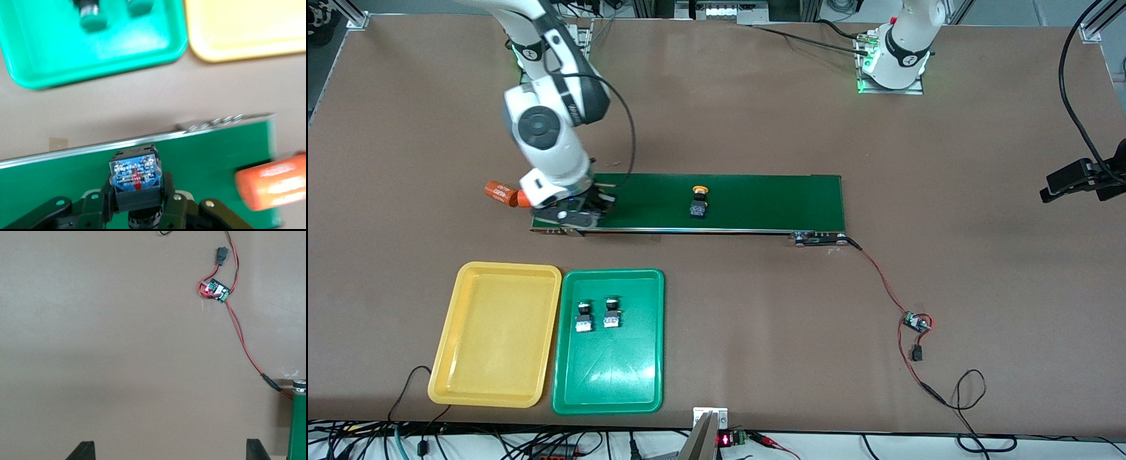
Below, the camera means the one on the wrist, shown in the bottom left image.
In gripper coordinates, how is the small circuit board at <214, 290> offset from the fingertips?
0.067 m to the right, 0.157 m up and 0.415 m forward to reach the small circuit board at <214, 290>.
